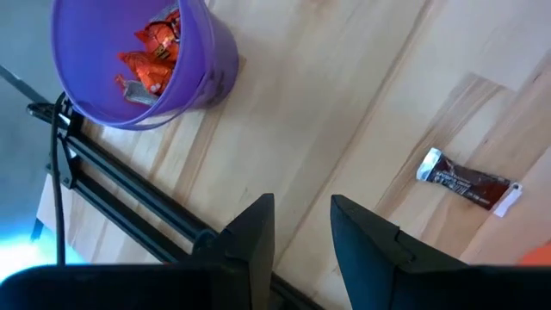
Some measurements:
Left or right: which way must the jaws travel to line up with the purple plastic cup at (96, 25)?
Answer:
For the purple plastic cup at (96, 25), it's left.
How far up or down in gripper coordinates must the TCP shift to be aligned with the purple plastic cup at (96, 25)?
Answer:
Move the gripper 8.5 cm up.
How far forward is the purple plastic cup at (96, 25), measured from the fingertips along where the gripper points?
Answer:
Still 19.9 cm.
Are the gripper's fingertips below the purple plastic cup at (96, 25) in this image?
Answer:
Yes.
